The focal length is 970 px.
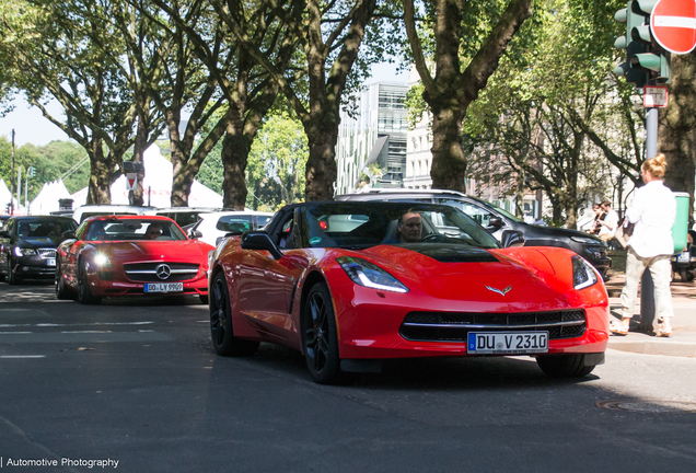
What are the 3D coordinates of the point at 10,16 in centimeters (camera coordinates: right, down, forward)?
(-1278, -831, 3681)

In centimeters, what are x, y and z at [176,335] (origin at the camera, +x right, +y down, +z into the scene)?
(-185, 107, 1051)

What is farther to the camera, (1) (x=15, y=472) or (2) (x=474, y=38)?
(2) (x=474, y=38)

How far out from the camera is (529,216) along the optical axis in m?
77.0

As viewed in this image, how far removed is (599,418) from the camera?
541cm

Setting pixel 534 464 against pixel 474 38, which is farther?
pixel 474 38

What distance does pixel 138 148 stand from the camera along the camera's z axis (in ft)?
129

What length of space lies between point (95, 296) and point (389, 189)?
519 centimetres

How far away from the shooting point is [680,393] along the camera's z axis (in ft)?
21.0

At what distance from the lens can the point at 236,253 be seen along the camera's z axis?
343 inches

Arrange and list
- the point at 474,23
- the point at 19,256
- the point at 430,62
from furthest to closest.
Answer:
the point at 430,62 → the point at 474,23 → the point at 19,256

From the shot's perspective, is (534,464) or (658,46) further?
(658,46)

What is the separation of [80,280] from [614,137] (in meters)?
45.4

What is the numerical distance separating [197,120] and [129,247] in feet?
71.6

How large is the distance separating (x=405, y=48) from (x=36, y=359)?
2808 centimetres

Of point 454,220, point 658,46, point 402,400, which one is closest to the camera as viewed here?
point 402,400

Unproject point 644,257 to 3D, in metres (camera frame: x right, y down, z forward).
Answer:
(2.88, 0.21, 9.45)

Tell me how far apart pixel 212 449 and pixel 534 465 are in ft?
4.97

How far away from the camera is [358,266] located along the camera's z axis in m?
6.51

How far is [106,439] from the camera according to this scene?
4887 millimetres

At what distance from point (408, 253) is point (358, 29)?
1997cm

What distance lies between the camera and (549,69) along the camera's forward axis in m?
40.2

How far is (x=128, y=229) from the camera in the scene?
53.4ft
